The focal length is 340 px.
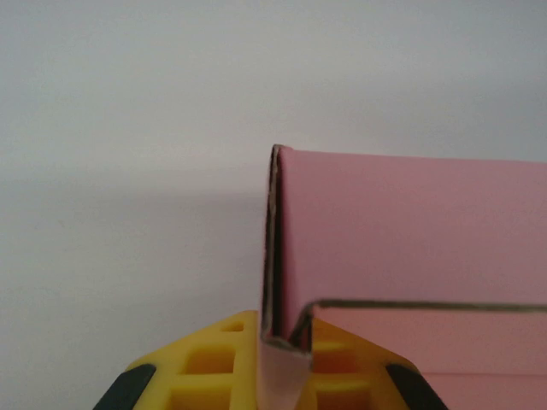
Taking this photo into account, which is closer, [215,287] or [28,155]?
[215,287]

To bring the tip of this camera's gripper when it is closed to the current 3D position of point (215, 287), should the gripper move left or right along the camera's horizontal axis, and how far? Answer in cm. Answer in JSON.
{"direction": "left", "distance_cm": 3.2}

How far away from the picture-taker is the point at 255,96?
0.281 m

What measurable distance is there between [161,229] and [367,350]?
156 mm

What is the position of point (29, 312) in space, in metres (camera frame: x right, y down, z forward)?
(-0.119, 0.053, 0.164)

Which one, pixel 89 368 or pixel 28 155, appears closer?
pixel 89 368

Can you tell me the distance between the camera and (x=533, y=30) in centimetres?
44.0

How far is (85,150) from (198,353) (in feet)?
0.656

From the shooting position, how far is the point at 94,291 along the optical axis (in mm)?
174

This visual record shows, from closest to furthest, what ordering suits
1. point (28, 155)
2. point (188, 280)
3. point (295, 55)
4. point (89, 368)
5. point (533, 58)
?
point (89, 368) < point (188, 280) < point (28, 155) < point (295, 55) < point (533, 58)

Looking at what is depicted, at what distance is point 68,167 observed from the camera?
21.4 cm

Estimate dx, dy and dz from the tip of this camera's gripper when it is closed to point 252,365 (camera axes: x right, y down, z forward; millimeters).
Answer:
(-5, -4, -30)

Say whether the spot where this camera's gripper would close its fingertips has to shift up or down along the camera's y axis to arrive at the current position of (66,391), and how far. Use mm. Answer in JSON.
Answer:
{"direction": "down", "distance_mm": 49}

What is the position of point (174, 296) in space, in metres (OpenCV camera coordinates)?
(-0.051, 0.049, 0.179)

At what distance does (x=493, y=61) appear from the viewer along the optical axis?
0.379 metres

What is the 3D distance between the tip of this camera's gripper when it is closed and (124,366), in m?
0.104

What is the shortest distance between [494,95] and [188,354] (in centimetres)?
39.3

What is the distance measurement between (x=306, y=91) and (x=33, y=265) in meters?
0.237

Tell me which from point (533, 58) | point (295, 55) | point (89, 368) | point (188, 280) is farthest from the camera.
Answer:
point (533, 58)

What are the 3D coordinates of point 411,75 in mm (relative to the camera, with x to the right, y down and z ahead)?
(142, -131, 336)

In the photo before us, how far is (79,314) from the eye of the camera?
0.546ft

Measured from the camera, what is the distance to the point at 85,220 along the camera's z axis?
0.195m

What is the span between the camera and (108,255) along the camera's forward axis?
0.609ft

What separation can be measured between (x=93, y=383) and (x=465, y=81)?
40.3 centimetres

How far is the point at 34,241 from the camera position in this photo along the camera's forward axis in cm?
18.4

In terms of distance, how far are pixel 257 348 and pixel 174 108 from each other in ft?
0.747
